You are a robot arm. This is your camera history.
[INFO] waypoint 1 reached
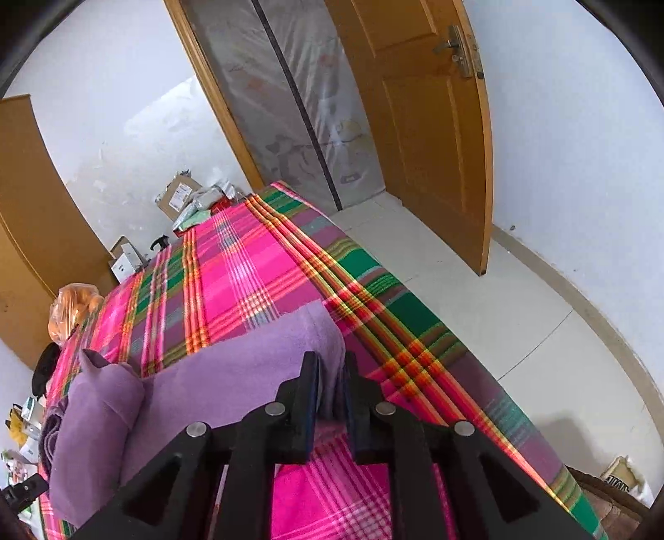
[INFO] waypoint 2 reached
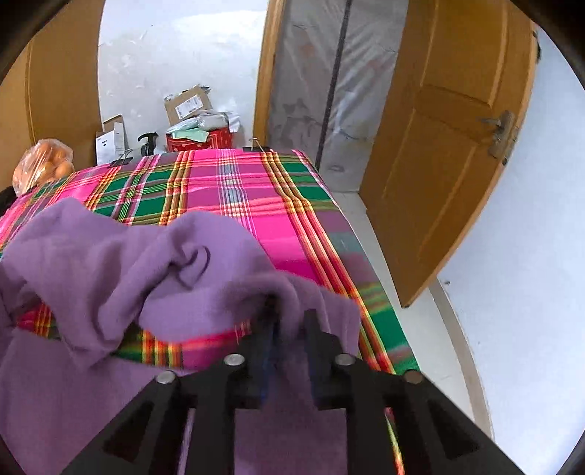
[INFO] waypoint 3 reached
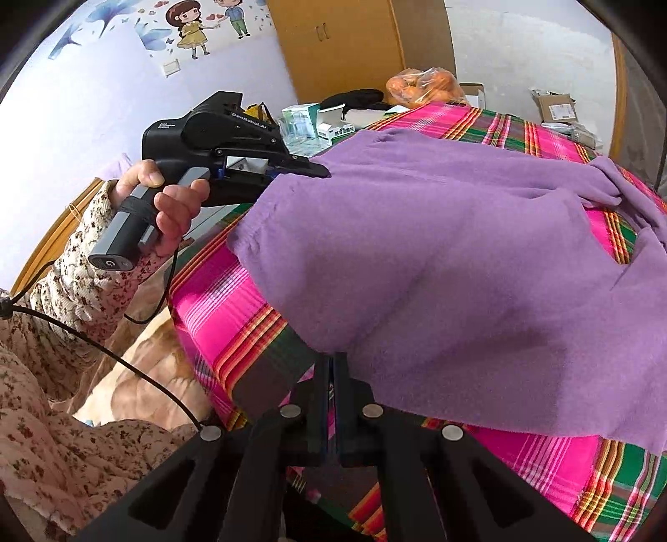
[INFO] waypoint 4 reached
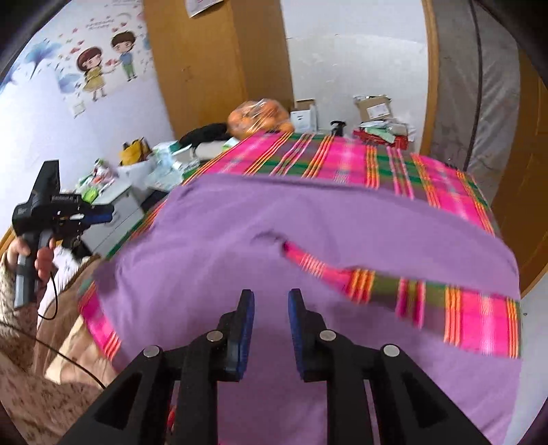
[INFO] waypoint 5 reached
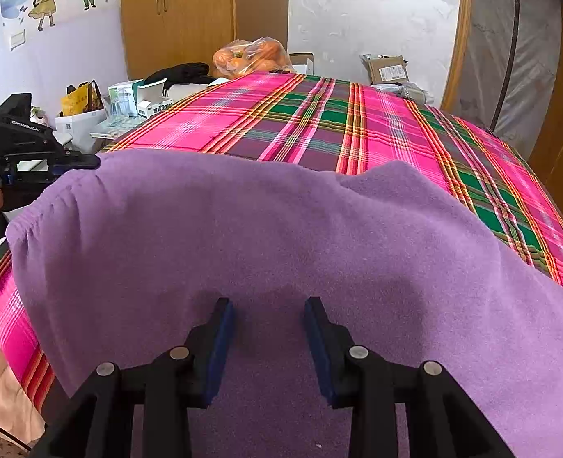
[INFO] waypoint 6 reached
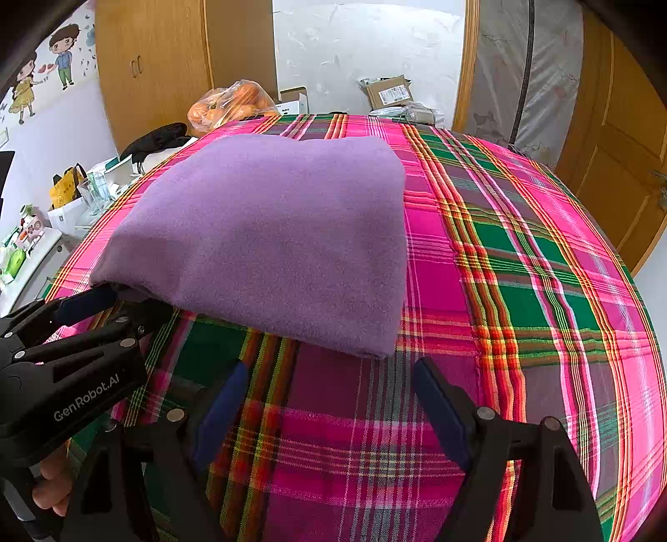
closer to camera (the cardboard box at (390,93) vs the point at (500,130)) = cardboard box at (390,93)
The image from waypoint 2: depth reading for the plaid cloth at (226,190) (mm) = 272
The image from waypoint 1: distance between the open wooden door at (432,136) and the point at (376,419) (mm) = 1120
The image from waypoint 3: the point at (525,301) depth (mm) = 130
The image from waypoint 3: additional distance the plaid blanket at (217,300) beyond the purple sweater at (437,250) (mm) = 57
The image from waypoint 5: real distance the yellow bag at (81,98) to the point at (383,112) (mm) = 1232
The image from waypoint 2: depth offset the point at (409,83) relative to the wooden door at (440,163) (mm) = 154
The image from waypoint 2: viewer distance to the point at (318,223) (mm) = 245
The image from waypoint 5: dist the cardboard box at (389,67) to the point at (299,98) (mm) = 987
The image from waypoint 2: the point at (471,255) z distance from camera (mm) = 848
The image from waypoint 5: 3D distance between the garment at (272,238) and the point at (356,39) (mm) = 1469
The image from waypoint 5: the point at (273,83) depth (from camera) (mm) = 479
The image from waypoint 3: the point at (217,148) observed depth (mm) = 186
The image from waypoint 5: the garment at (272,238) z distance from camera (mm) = 147
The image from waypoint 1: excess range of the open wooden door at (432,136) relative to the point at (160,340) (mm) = 668
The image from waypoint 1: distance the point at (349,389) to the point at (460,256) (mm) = 1216
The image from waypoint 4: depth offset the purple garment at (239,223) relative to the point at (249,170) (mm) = -155
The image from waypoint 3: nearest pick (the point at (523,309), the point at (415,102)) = point at (523,309)
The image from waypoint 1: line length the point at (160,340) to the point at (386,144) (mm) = 1539
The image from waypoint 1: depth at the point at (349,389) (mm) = 85
